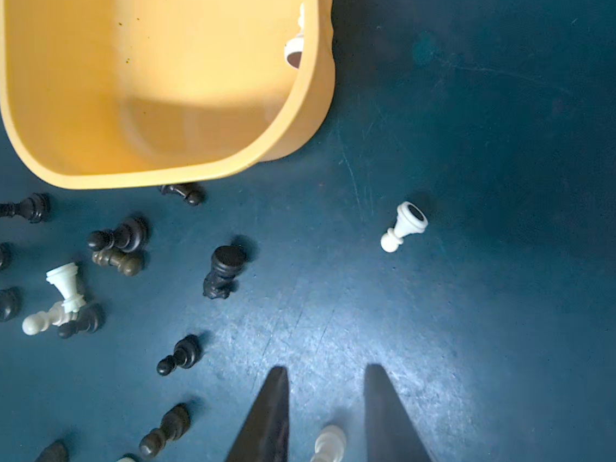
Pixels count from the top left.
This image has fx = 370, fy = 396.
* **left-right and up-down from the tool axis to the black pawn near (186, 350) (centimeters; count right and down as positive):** [-7.7, 9.3]
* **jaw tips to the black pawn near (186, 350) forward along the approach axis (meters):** 0.091
